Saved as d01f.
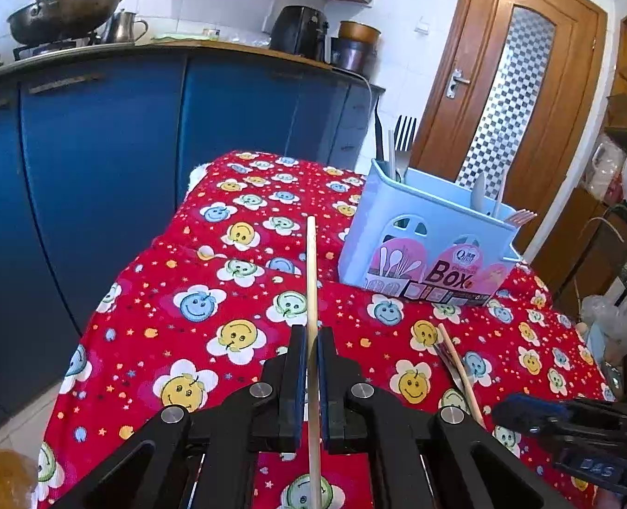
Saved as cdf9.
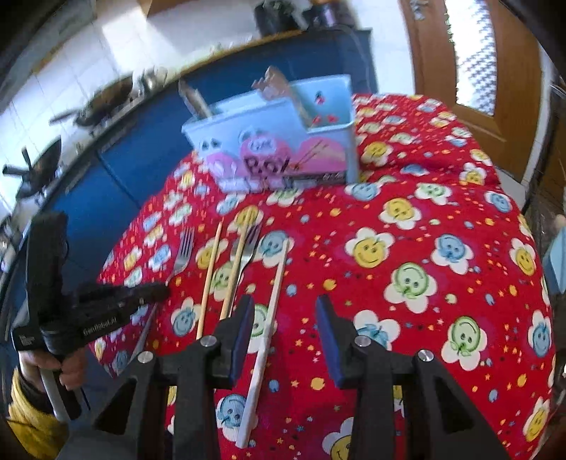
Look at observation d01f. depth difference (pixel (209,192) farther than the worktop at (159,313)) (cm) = 15.1
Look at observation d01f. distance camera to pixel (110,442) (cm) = 10.2
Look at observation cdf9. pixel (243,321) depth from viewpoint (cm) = 9.6
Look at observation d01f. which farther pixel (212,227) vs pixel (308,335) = pixel (212,227)
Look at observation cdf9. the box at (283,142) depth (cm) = 19.6
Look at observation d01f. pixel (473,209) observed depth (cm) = 27.0
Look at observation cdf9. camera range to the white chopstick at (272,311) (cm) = 15.8
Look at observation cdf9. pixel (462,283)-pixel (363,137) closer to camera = pixel (462,283)
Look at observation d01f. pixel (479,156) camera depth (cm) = 130.5
